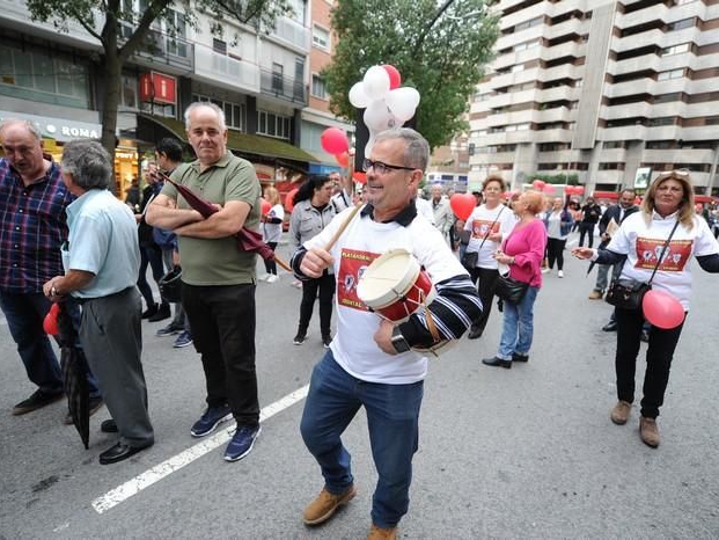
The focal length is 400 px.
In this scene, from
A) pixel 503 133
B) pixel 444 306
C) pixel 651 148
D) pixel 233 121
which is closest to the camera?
pixel 444 306

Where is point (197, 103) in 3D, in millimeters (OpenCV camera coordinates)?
(-1009, -1031, 2471)

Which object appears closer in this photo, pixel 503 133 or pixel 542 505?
pixel 542 505

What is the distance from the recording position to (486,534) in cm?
213

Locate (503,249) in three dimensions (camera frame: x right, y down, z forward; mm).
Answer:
(1565, -221, 4475)

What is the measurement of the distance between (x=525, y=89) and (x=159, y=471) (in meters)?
64.1

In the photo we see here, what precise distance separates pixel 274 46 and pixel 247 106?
364cm

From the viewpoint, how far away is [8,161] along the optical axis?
2.69m

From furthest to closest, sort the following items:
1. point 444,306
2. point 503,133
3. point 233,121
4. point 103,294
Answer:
point 503,133, point 233,121, point 103,294, point 444,306

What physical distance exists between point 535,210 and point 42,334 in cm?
451

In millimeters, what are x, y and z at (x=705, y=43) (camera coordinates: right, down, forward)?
(39200, -25675, 47165)

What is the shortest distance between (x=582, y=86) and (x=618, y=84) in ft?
13.0

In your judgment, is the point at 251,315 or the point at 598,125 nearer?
the point at 251,315

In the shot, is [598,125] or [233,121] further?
[598,125]

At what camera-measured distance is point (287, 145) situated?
22.7 meters

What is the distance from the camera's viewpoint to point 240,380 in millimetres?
2600

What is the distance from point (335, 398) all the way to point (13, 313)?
261 cm

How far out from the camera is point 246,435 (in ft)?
8.82

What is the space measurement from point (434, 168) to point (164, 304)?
71.2 m

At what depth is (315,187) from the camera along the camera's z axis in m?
5.16

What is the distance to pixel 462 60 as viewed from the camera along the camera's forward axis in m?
17.7

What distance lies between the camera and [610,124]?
5213cm

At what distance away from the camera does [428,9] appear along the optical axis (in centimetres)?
1669
